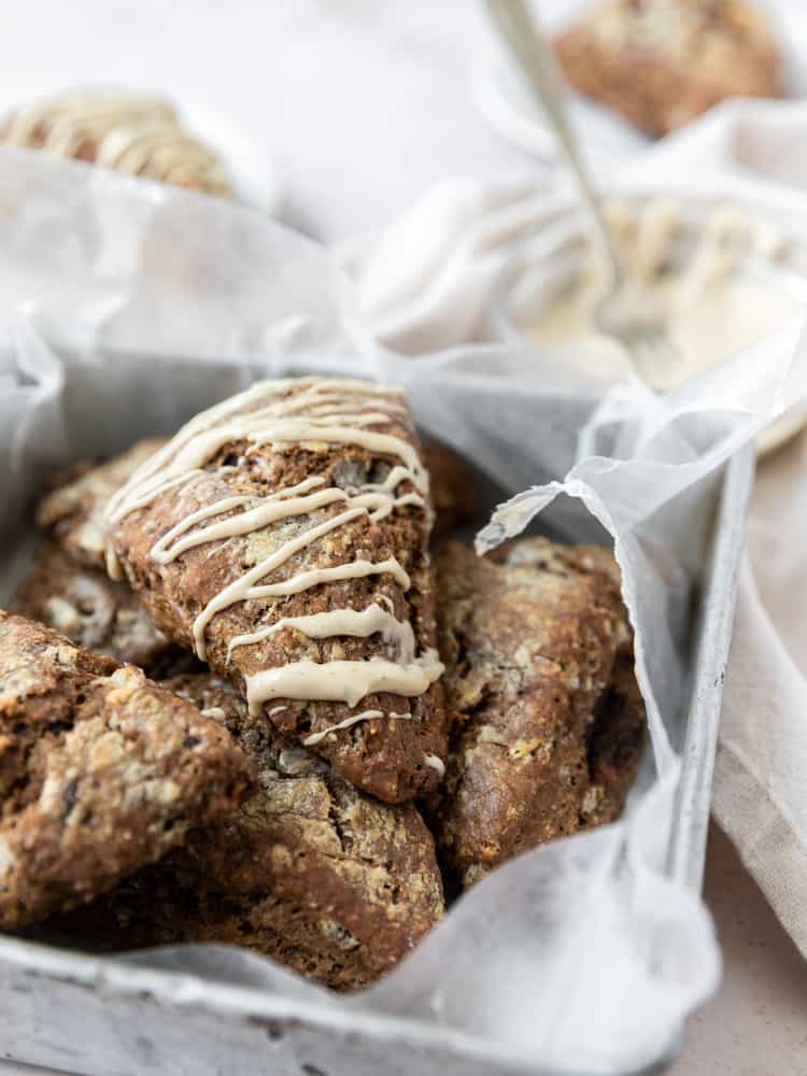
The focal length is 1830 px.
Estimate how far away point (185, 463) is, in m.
0.419
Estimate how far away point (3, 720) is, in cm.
36.4
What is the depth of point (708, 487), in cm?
43.9
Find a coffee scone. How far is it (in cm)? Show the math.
Location: (300, 568)
Opposite edges: (223, 404), (410, 797)
Size in pixels = √((410 - 223)² + (797 - 404)²) = 435 px
True size ≈ 9.5 cm
Depth = focal length × true size / size in pixels = 1830 × 9.5 / 435 = 40.0 cm
